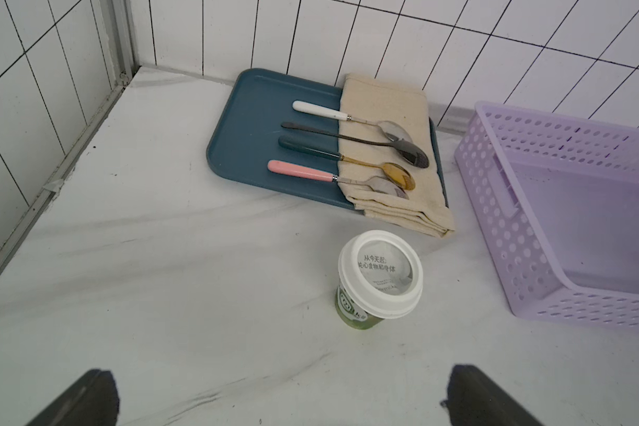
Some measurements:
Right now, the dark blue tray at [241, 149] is 37.7 cm from the gripper tips.
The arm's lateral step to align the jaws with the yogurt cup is 8.6 cm to the right.
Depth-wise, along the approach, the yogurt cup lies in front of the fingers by 14.7 cm.
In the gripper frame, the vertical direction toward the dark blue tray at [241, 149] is down.
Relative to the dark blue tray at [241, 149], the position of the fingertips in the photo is lower.
